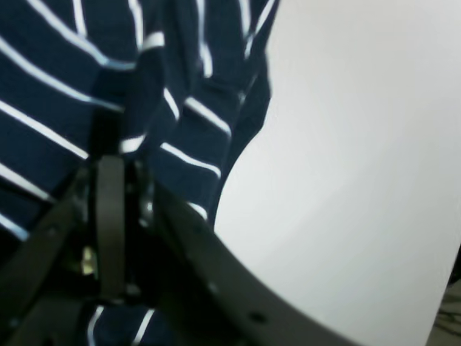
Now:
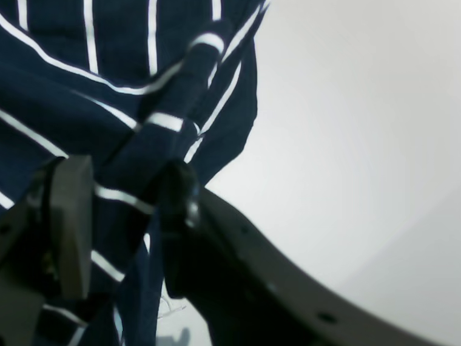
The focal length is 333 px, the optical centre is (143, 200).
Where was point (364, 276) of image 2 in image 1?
[300, 245]
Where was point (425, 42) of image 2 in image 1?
[344, 24]
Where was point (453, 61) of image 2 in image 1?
[371, 42]
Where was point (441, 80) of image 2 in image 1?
[361, 60]
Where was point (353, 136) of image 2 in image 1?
[282, 114]
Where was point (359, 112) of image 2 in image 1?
[285, 91]
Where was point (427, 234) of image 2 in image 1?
[357, 204]
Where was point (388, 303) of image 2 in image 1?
[324, 269]
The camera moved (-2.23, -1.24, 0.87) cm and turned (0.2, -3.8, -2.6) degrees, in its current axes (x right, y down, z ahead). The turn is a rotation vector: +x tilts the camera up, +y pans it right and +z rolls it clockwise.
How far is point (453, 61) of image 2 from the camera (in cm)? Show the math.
Same point in image 1: (371, 42)
Lens distortion: too large to triangulate
Depth by eye ≈ 22.5 cm
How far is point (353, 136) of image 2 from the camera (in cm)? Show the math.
Same point in image 1: (282, 114)
Lens distortion: small
Corrected for the turn = (282, 114) rotated by (-0.2, 3.8, 2.6) degrees = (312, 120)
Shift in x = 312 - 353 = -41 px
Pixels from centre = 312 - 143 = 169 px
Depth = (focal length · move right - pixels from centre · move ahead) / shift = (333 · (-2.23) - 169 · 0.87) / (-41) = (-742.59 - 147.03) / (-41) = -889.62 / (-41) = 21.7 cm
